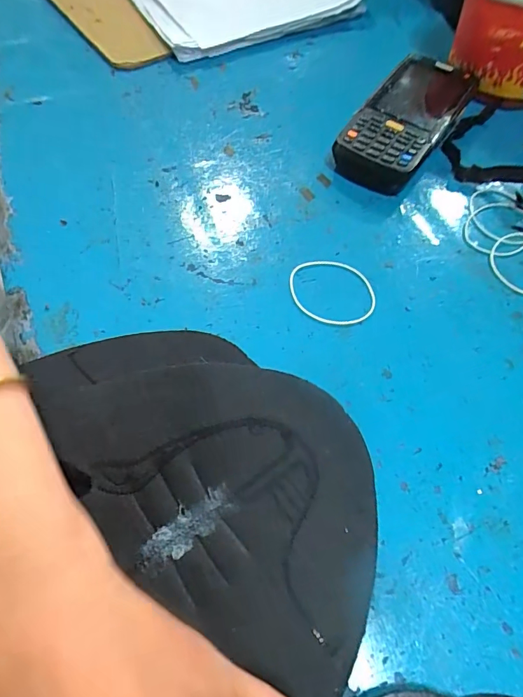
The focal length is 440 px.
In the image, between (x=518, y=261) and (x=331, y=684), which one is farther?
(x=518, y=261)

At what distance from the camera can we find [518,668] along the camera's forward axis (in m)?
0.203

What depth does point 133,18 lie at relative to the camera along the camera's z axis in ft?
1.390

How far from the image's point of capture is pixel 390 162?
33.0 centimetres

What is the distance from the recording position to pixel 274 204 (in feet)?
1.116

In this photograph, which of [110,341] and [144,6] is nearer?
[110,341]

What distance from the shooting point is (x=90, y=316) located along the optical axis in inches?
11.20

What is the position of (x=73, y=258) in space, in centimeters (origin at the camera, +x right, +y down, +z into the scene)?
(-13.2, -6.3, 30.8)

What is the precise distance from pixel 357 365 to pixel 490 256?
14.1 cm

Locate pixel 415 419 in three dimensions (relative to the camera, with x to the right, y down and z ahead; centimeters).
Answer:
(9.1, 4.2, 26.1)

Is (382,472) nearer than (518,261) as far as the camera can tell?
Yes

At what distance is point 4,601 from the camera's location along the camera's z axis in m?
0.125

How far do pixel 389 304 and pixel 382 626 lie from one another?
0.187 metres

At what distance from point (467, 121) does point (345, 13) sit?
0.201 m

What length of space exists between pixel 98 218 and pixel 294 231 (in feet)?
0.474

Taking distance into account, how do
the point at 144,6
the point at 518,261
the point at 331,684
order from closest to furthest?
the point at 331,684, the point at 518,261, the point at 144,6

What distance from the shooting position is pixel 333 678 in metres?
0.180

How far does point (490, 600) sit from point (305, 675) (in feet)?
0.336

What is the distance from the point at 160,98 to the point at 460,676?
461 millimetres

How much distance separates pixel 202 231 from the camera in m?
0.322

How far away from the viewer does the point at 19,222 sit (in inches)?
12.63

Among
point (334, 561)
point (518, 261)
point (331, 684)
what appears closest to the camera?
point (331, 684)

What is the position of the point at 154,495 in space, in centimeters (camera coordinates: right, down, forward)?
(-5.1, 7.1, 21.2)
